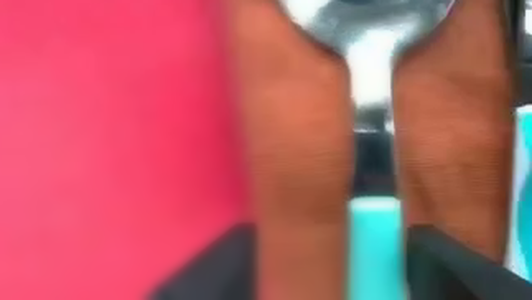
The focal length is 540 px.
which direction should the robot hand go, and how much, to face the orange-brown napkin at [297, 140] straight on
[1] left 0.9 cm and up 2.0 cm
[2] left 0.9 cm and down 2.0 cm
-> 1
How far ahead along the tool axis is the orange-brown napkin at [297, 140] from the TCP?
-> 1.3 cm.
